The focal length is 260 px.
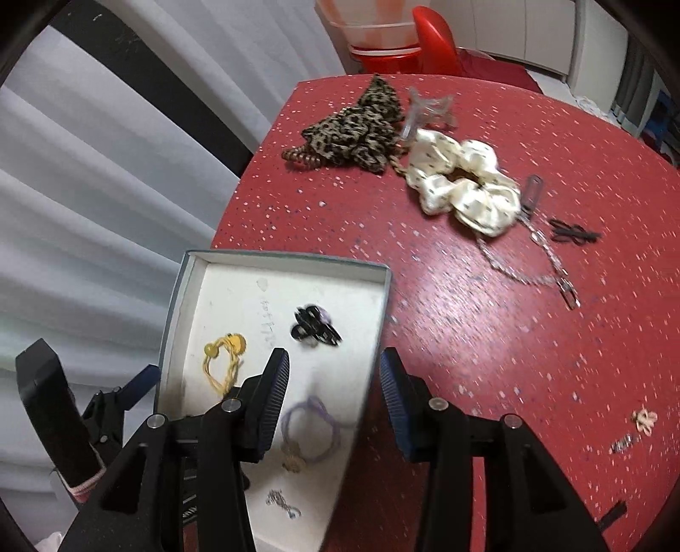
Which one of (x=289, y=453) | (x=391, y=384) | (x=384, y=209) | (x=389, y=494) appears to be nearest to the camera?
(x=391, y=384)

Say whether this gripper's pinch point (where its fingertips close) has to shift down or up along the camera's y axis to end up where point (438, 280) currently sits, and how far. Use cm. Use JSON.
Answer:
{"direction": "up", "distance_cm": 4.4}

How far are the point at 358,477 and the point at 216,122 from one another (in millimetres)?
658

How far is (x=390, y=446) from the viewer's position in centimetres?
16.3

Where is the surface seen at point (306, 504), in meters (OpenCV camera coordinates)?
(-0.022, 0.181, 0.165)

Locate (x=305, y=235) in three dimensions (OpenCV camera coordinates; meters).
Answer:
(-0.024, -0.049, 0.233)

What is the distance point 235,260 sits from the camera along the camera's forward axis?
0.234 m

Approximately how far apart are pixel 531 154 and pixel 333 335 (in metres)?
0.255

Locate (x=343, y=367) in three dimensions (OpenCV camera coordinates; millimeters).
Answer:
(8, 58, 188)

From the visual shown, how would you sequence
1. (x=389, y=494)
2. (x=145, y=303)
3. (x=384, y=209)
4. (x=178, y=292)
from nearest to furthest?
(x=389, y=494), (x=384, y=209), (x=178, y=292), (x=145, y=303)

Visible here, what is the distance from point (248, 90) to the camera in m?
0.409

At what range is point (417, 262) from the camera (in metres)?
0.191

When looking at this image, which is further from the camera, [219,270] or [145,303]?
[145,303]

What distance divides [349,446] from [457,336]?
0.371ft

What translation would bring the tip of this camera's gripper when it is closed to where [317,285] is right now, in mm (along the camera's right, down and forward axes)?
(-13, -40, 83)

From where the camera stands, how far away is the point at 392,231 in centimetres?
20.5

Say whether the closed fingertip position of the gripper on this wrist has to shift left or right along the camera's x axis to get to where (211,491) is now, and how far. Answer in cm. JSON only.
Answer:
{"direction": "left", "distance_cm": 3.0}

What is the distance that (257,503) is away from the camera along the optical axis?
0.178 meters

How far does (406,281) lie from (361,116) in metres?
0.160

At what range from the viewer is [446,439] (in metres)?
0.060

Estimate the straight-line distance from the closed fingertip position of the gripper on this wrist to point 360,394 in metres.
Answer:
0.066

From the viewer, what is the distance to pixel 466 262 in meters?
0.178

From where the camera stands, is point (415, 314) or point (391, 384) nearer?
point (391, 384)

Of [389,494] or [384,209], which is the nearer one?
[389,494]

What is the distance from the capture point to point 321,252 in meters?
0.222

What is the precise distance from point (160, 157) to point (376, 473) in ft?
1.592

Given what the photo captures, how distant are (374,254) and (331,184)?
8.7 centimetres
